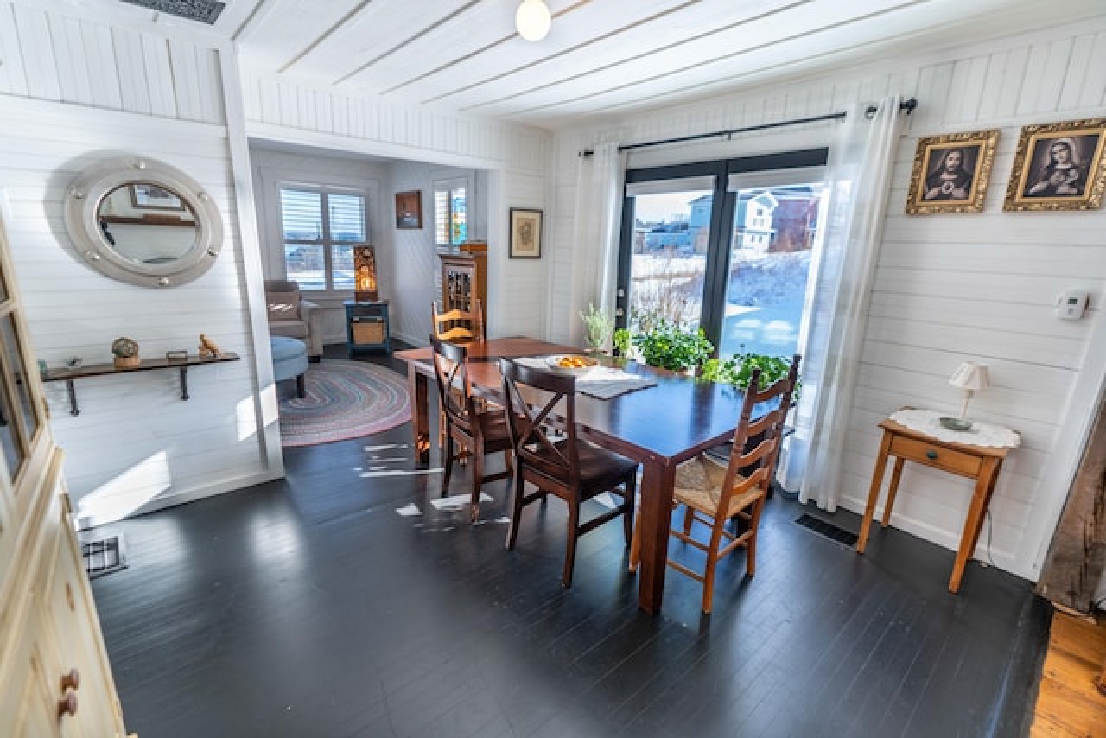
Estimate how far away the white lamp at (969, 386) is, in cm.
223.8
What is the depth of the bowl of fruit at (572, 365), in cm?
300.1
